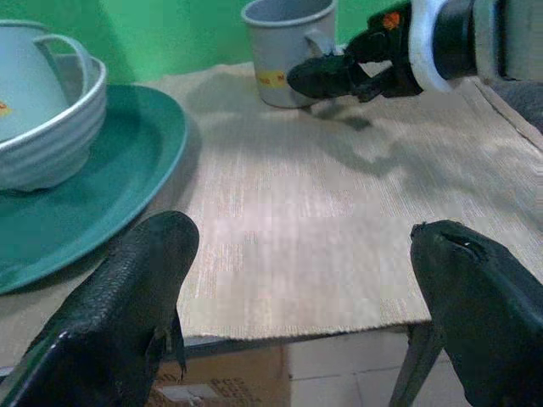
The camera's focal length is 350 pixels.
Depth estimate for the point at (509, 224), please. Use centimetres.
19.7
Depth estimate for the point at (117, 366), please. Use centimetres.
6.1
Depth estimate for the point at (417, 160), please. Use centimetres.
24.7
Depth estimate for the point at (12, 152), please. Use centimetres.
19.9
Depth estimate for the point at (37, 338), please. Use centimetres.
5.5
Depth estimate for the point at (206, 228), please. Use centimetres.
22.3
